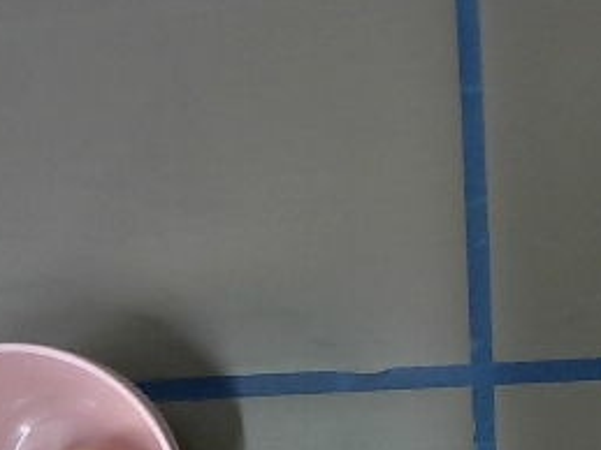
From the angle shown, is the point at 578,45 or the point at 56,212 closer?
the point at 578,45

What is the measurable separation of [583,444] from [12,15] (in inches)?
12.12

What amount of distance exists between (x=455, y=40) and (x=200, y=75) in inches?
4.32

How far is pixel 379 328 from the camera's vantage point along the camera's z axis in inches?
18.30

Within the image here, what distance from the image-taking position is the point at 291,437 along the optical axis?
1.548ft

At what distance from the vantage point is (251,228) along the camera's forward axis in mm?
473

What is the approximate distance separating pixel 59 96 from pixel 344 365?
169 millimetres

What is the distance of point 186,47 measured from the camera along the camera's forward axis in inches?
18.75

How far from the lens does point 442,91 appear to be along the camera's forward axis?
45.9 centimetres

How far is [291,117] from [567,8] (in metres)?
0.125

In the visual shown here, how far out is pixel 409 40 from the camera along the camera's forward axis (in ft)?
1.512

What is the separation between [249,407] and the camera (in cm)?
47.5

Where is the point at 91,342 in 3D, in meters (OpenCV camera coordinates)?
(-0.092, 0.052, 0.486)

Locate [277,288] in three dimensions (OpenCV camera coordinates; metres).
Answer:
(-0.010, 0.028, 0.472)

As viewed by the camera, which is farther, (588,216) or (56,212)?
(56,212)

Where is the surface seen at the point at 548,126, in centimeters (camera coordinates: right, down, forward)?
(10.5, -4.2, 45.2)

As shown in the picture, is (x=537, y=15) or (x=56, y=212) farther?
(x=56, y=212)

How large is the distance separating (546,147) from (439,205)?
0.051 meters

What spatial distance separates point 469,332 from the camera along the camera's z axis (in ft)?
1.504

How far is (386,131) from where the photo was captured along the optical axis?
0.463 meters

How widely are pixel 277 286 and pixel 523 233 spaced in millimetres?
109
